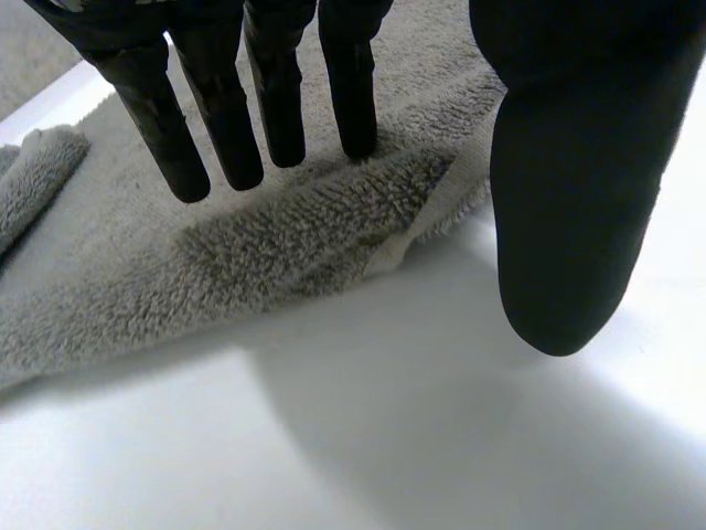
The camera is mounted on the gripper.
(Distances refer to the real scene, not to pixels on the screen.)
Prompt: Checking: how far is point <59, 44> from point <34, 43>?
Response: 1.1 in or so.

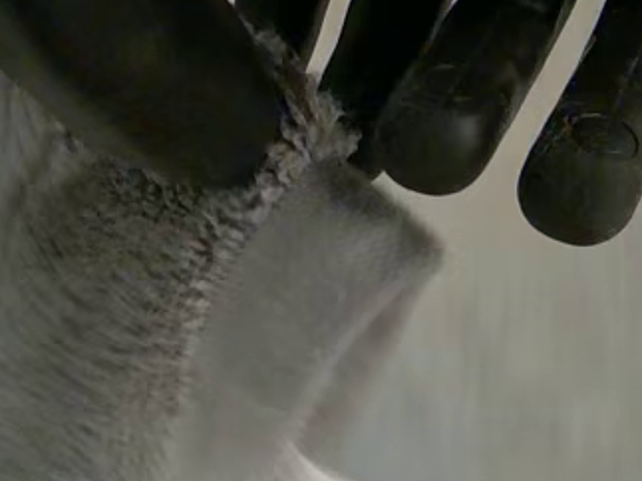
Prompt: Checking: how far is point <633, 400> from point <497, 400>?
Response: 4.4 in or so.

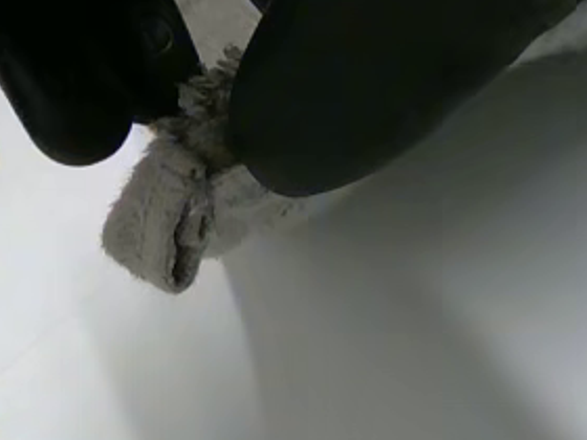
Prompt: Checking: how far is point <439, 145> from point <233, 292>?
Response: 3.4 in or so.

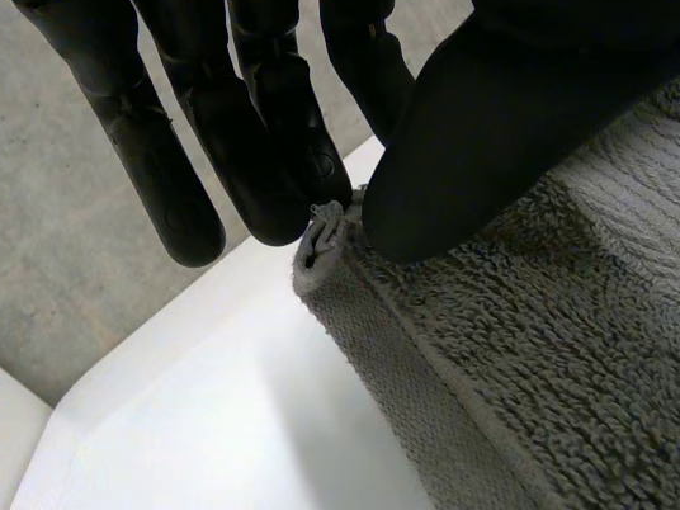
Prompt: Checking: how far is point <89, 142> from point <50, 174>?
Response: 1.9 in or so.

